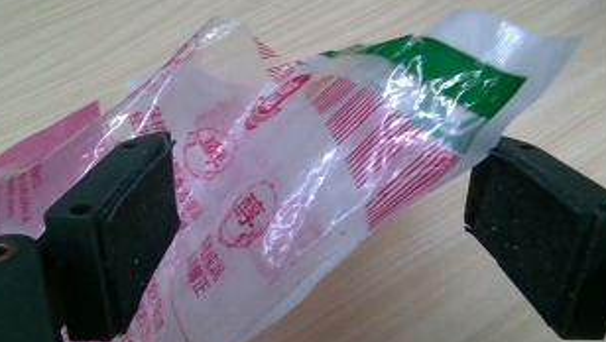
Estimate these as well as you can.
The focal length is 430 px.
Between point [384, 272] and point [79, 236], which is further from where the shot was taken?
point [384, 272]
Tell me if point [203, 2] is nearer to the camera than 20 cm. Write 1 for yes and 0 for no.
0
Looking at this photo, what's the depth of point [168, 20]? Answer in cm.
27.0
Determine whether point [372, 136] is positioned at a distance of less than 16 cm from the camera. Write 1 for yes and 0 for no.
1
From this vantage point, how far off is point [530, 252]? Answer in cm.
7.8
Give me the depth of point [115, 59]. Answer in cm.
25.3
how far apart point [372, 136] and point [530, 252]
Answer in cm.
3.5
what's the real distance point [203, 2] to point [115, 59]
Answer in cm.
6.9
